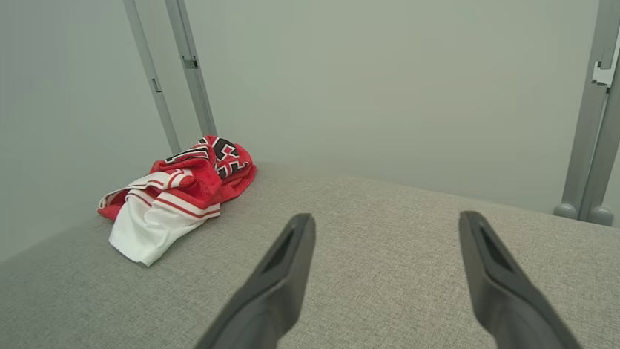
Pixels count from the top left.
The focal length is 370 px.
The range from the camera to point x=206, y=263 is 37.2 cm.
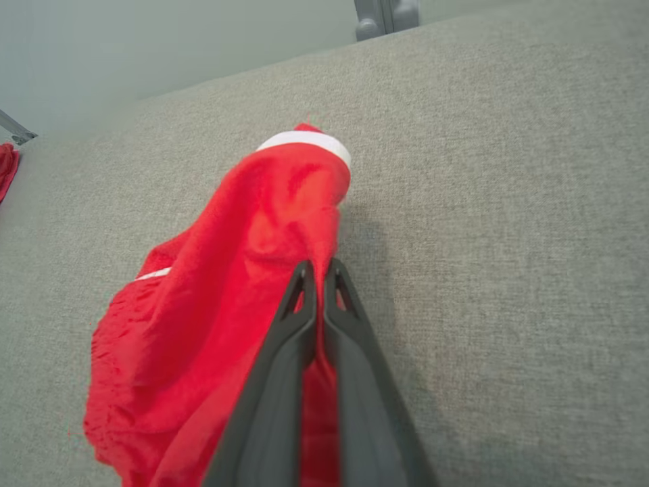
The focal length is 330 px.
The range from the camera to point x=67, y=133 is 39.8 cm.
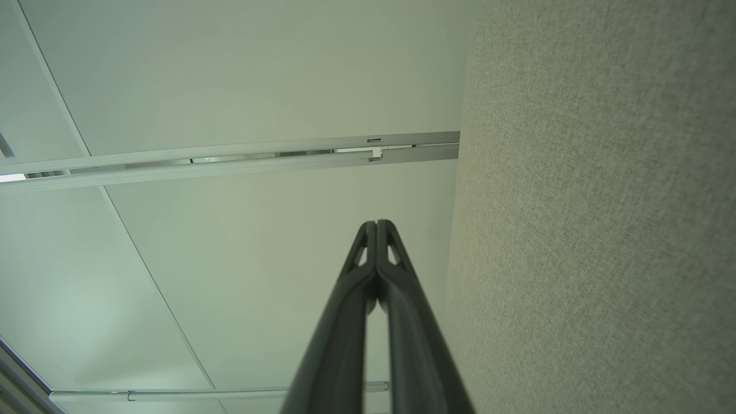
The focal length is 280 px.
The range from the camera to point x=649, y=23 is 12.1 cm.
